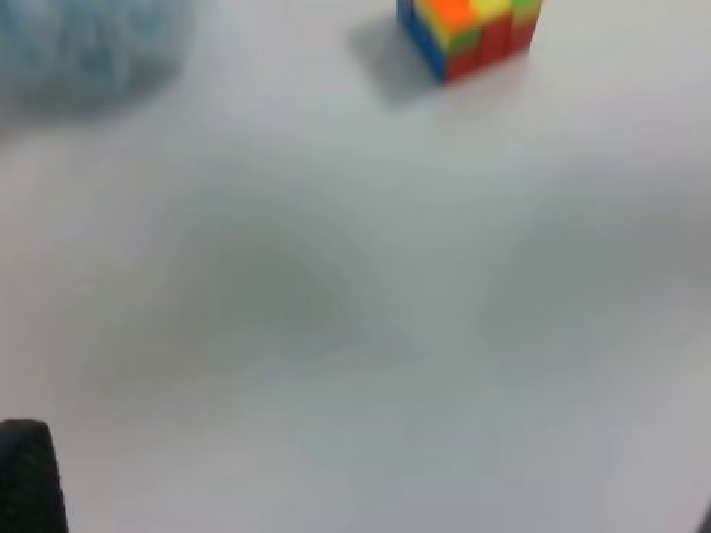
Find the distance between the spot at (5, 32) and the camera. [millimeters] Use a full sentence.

The depth of the spot at (5, 32) is 468 mm.

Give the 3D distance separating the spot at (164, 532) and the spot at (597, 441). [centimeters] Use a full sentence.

Going straight from the spot at (164, 532) to the spot at (597, 441) covers 20.6 cm.

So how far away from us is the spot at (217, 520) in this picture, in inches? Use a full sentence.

The range from the camera to the spot at (217, 520) is 16.9 in.

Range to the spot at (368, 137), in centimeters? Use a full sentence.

Seen from the camera, the spot at (368, 137) lies at a depth of 50.5 cm.

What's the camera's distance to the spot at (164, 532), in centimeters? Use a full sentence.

From the lens, the spot at (164, 532) is about 42.8 cm away.

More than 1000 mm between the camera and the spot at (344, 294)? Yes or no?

no

